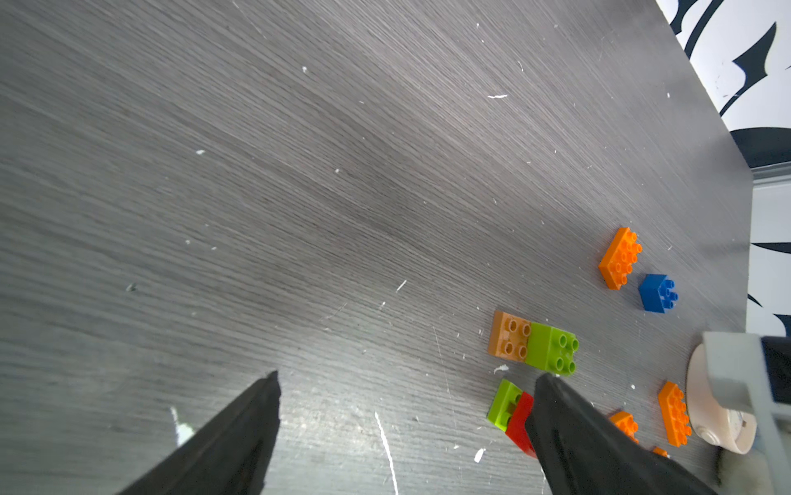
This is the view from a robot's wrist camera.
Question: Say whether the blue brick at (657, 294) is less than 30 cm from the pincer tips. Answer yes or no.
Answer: no

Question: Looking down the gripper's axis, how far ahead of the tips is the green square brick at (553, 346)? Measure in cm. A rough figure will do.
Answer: 9

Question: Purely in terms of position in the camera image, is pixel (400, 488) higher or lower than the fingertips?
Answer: lower

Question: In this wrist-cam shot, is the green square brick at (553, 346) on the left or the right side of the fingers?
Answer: right

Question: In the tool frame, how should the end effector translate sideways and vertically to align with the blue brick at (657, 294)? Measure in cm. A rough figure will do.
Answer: right by 30; down by 11

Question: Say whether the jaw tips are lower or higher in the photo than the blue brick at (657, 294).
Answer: lower

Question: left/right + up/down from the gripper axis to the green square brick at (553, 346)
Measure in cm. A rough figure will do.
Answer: right by 12; down by 8

